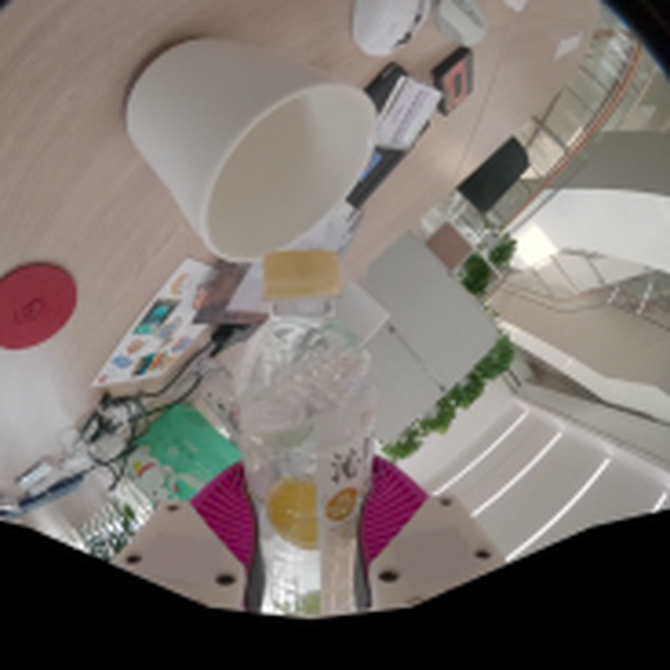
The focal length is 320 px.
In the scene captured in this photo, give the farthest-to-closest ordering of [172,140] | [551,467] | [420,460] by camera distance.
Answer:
[420,460], [551,467], [172,140]

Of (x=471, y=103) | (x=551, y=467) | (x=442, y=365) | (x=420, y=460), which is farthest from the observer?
(x=420, y=460)

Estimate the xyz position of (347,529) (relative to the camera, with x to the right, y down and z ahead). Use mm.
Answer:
(7, 80, 114)

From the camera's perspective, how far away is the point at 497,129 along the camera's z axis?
0.66 m

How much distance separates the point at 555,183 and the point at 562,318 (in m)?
2.95

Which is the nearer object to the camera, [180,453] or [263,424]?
[263,424]

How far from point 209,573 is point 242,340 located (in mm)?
477

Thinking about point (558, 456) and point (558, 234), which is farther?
point (558, 456)

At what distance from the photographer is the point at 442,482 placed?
7.91 meters

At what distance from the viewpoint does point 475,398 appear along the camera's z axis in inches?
114.25

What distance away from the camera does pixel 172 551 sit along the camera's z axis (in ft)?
0.23

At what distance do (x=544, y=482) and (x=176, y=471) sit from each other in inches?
288.86

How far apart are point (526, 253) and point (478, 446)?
5511mm

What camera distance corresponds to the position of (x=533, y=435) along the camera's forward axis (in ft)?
21.52

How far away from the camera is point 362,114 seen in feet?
0.35

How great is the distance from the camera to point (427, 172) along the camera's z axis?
59.0cm

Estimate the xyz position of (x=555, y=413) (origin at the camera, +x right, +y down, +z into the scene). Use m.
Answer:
(5.084, 1.787, 5.798)

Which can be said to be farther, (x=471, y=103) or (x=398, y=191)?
(x=398, y=191)

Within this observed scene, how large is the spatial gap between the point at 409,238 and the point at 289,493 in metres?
2.95

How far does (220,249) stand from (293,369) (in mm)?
55

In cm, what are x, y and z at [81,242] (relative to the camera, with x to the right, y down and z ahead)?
(-16.9, -6.3, 15.6)

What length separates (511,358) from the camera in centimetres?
278.5

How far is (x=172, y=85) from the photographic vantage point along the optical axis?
0.270ft
